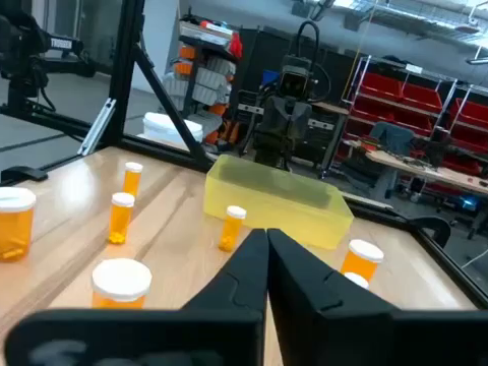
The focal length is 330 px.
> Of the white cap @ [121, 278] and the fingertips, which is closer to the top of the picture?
the fingertips
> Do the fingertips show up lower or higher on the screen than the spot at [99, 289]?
higher
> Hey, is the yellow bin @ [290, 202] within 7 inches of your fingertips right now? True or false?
false
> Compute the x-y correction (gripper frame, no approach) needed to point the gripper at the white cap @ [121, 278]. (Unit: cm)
9.8 centimetres to the left and 10.3 centimetres down
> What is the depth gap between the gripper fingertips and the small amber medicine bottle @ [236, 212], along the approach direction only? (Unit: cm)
approximately 30.8 centimetres
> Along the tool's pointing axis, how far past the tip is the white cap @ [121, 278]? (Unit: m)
approximately 0.118 metres
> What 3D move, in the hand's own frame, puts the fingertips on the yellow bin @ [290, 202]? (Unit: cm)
8.1 centimetres to the right, 16.0 centimetres down and 39.0 centimetres forward
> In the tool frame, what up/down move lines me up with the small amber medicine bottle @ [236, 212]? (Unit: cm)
13.9 centimetres down
